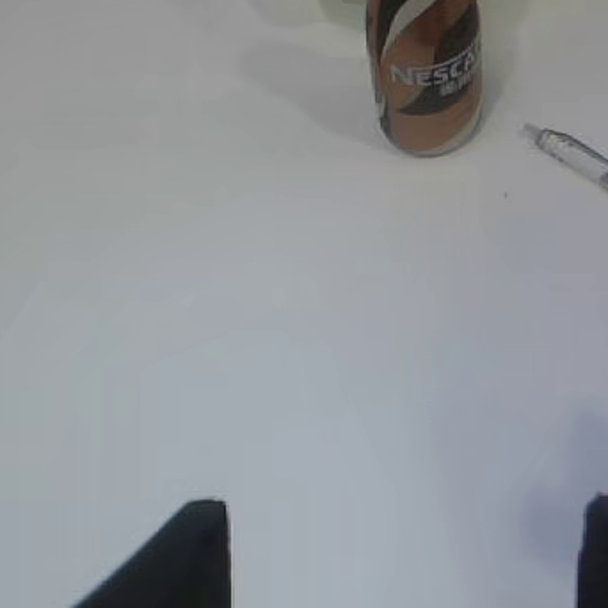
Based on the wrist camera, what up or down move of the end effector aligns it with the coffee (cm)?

5.2 cm up

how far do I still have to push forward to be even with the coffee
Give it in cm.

about 33.4 cm

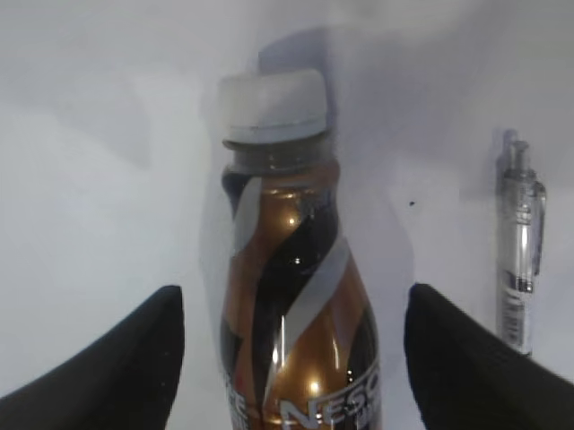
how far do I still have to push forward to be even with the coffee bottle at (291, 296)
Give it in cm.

about 1.0 cm

